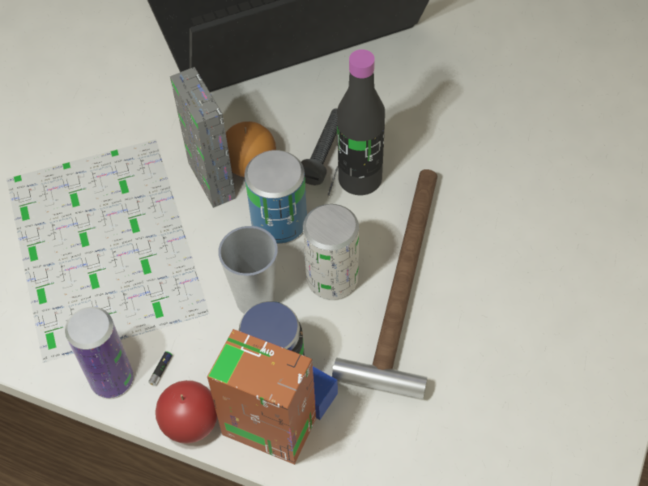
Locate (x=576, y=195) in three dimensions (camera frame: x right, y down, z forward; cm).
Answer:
(33.7, -6.3, 136.5)

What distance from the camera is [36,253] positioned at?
4.368ft

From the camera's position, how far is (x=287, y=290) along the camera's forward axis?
1293 mm

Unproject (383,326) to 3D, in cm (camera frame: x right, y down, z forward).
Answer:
(7.2, 10.2, 123.7)

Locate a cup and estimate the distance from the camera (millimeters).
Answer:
(247,258), 1253 millimeters

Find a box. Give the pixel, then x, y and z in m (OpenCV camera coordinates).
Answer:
[203,136], at (-0.146, -0.130, 1.244)

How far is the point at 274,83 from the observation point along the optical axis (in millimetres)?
1486

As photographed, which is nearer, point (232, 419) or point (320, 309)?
point (232, 419)

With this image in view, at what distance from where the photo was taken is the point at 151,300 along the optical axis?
128.9 centimetres

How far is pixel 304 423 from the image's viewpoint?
1.142 metres

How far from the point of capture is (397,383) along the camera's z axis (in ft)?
3.911

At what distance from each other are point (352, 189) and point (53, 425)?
1.111 metres

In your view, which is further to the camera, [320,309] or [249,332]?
[320,309]

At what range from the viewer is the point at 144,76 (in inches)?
59.02

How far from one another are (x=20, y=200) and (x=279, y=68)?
1.359ft

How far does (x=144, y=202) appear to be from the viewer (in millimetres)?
1373

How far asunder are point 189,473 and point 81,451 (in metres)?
0.236

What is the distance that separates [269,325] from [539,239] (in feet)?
1.315

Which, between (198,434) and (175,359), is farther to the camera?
(175,359)
